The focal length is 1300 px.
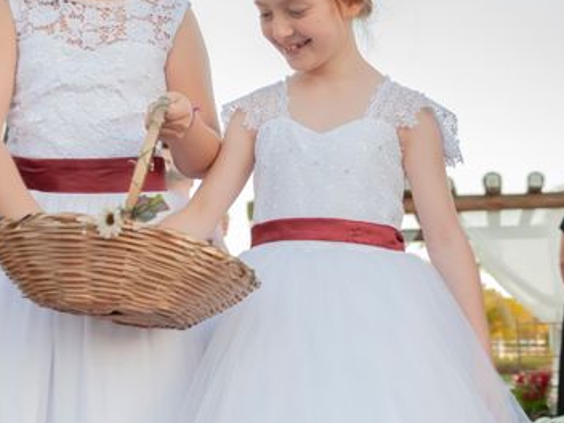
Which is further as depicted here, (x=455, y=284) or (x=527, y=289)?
(x=527, y=289)

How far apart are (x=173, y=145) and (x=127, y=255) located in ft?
2.51

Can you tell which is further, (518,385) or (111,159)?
(518,385)

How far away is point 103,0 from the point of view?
312 centimetres

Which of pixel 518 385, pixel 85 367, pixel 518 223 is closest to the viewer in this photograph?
pixel 85 367

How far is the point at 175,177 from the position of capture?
342cm

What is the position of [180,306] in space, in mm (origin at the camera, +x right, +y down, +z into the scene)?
(-195, 183, 2485)

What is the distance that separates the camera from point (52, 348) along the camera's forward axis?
291 cm

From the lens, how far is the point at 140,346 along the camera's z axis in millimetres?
2947

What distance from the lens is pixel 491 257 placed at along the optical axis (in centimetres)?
1428

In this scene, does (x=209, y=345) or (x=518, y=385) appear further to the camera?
(x=518, y=385)

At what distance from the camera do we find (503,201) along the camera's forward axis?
45.8 feet

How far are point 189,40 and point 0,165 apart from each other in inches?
24.1

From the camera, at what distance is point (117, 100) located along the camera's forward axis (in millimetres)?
3047

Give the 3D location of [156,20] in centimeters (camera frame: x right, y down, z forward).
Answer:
(-31, -47, 315)

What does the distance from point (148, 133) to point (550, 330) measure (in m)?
18.1

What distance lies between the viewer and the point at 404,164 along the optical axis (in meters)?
3.19

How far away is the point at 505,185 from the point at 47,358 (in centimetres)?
1155

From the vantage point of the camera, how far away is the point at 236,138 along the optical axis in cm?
323

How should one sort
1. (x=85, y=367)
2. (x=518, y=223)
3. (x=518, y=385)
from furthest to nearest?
(x=518, y=223), (x=518, y=385), (x=85, y=367)

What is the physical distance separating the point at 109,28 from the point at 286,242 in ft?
2.18

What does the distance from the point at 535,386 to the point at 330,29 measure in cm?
906

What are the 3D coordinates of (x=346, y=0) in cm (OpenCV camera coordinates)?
(16, -52, 323)
